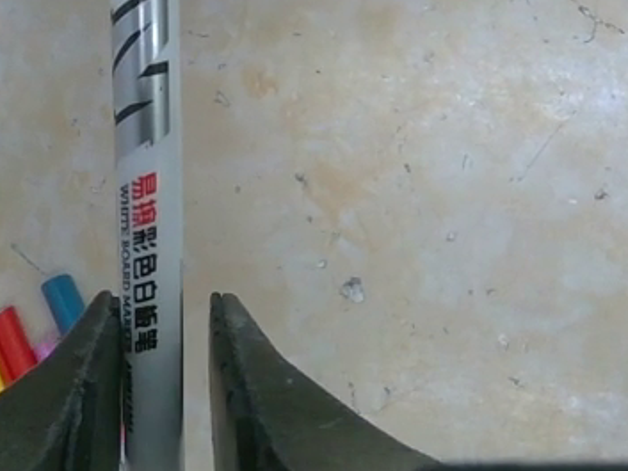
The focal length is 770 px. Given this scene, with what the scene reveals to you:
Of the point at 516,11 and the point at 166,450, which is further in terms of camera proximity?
the point at 516,11

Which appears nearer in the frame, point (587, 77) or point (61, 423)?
point (61, 423)

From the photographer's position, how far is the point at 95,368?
102 mm

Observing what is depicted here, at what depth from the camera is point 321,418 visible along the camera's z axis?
0.294 feet

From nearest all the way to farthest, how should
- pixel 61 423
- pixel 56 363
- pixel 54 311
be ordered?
pixel 61 423
pixel 56 363
pixel 54 311

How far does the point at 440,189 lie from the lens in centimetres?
28.5

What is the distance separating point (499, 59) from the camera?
291 millimetres

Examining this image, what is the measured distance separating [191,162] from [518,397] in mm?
139

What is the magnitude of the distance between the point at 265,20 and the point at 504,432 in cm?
16.9

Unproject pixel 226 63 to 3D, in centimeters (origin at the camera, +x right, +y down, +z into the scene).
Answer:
(-3.4, -6.5, 28.9)

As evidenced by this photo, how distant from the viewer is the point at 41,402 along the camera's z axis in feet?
0.289

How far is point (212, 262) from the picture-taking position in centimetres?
28.0

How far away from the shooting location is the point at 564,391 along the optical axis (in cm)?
27.6

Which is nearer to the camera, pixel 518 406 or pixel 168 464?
pixel 168 464

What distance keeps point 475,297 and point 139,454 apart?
181mm

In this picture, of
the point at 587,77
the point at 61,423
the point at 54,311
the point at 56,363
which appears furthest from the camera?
the point at 587,77

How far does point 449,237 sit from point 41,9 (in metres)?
0.179

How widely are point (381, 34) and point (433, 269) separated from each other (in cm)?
8.8

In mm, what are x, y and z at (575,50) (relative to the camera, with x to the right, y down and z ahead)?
(90, -66, 292)

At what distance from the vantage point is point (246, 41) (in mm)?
291

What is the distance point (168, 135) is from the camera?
4.29 inches

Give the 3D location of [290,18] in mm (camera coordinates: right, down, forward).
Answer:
(-10, -82, 292)

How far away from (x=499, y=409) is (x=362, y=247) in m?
0.070
